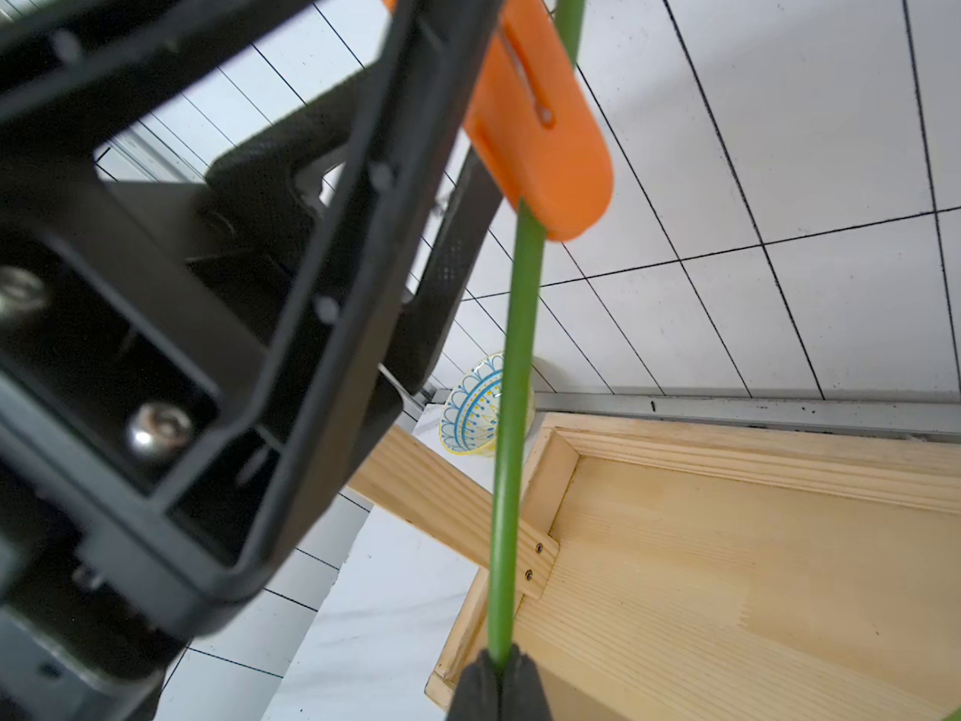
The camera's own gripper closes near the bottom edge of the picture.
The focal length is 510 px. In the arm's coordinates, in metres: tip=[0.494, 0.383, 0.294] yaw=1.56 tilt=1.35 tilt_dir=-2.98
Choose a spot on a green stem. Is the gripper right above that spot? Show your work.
Green stem: pixel (510, 442)
Spot straight below the gripper: (503, 688)
Offset right in the image ≈ 0.024 m
Offset up in the image ≈ 0.022 m
Image right, in the arm's axes = (cos(yaw), sin(yaw)) = (cos(1.56), sin(1.56)) = (0.011, 1.000)
Image up, in the arm's axes = (-sin(yaw), cos(yaw)) = (-1.000, 0.011)
Move = offset right × image right + offset up × image up = 0.024 × (0.011, 1.000) + 0.022 × (-1.000, 0.011) = (-0.022, 0.024) m
Goal = tip + move = (0.494, 0.383) + (-0.022, 0.024) = (0.472, 0.407) m
Length of the move = √((-0.022)² + 0.024²) = 0.033 m
Lined up (within 0.02 m)? 0.033 ≥ 0.02, so no
